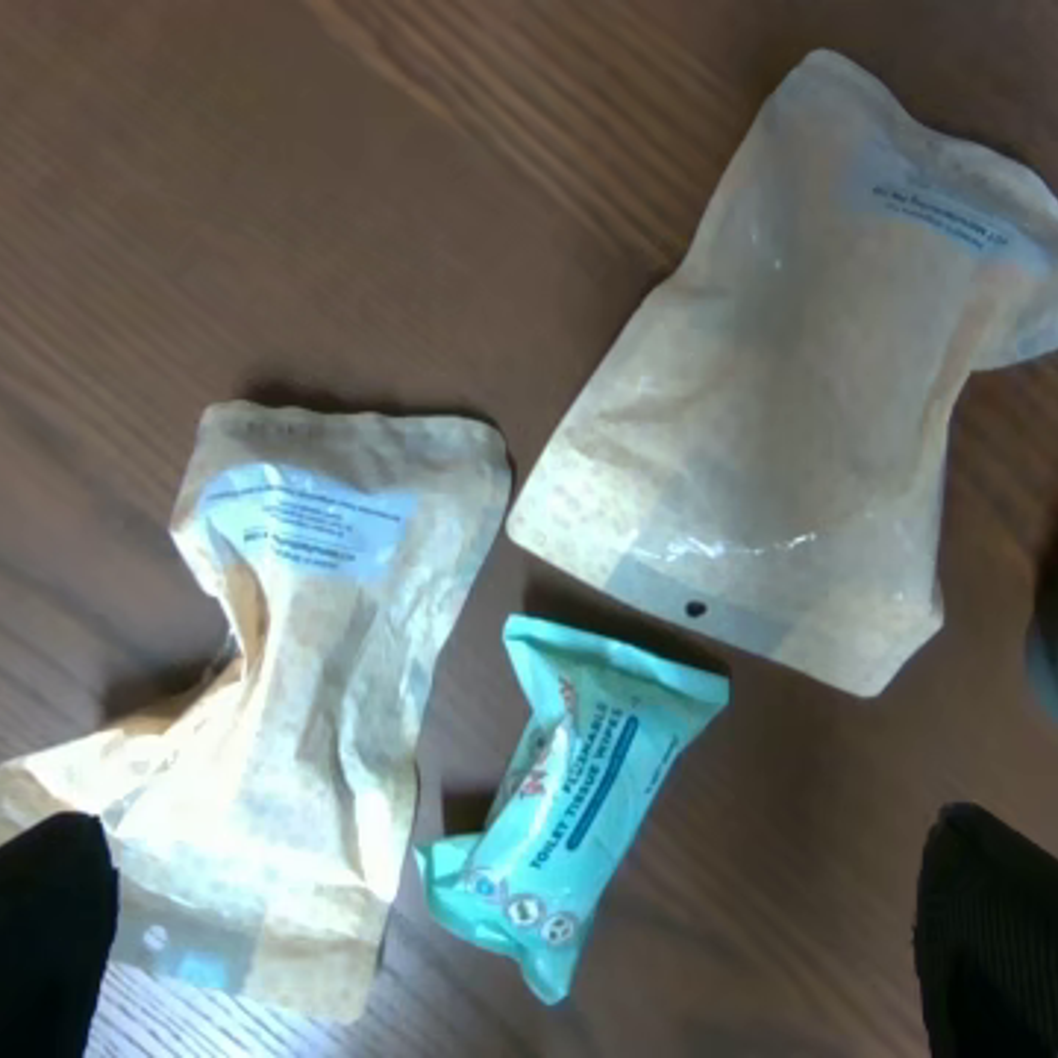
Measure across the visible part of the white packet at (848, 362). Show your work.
True size ≈ 20.7 cm
Opposite edges: (689, 626), (978, 149)
Size in pixels = sqrt((978 - 689)^2 + (626 - 149)^2) = 558 px
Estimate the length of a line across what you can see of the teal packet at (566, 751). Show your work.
True size ≈ 11.8 cm
Opposite edges: (464, 938), (626, 644)
Size in pixels = sqrt((626 - 464)^2 + (938 - 644)^2) = 336 px
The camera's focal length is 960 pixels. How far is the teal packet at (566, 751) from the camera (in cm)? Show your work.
Distance from the camera = focal length * true size / size in pixels = 960 * 11.8 / 336 = 33.7 cm
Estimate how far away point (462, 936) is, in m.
0.343
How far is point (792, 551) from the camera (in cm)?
33.1
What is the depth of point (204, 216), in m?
0.370
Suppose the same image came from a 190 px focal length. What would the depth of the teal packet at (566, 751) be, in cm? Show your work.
Distance from the camera = focal length * true size / size in pixels = 190 * 11.8 / 336 = 6.7 cm
